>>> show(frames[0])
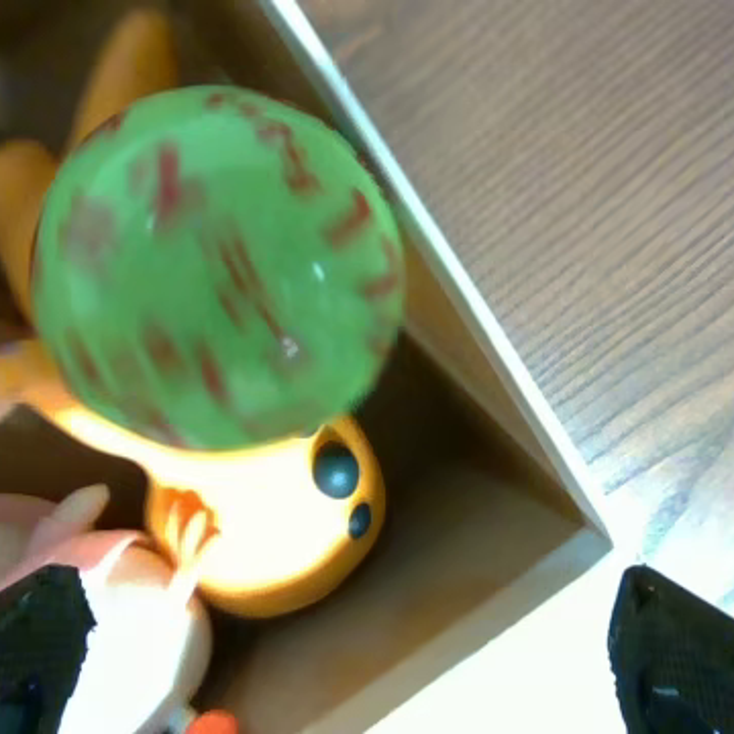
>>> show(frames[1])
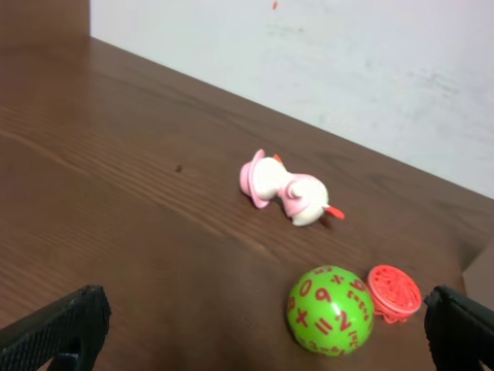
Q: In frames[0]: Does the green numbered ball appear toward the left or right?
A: left
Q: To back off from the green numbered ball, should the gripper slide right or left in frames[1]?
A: left
